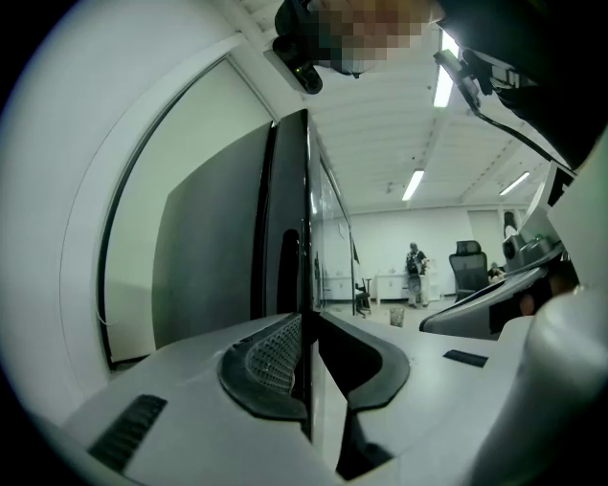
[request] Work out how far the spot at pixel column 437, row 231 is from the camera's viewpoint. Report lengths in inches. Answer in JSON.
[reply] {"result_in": 136.1}
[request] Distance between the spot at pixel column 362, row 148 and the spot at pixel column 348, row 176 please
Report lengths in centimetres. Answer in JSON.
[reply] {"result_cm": 92.0}
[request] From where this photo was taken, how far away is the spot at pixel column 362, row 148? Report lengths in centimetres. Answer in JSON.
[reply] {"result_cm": 233.5}
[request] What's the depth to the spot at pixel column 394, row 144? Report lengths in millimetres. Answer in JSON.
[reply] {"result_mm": 2115}
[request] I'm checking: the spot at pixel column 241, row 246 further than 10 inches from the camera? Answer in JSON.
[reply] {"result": false}
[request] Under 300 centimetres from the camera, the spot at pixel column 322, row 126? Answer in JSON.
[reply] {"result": true}
